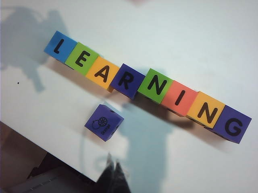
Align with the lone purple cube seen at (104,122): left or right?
Hmm, left.
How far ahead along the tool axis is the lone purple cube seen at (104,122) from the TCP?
8.2 inches forward.
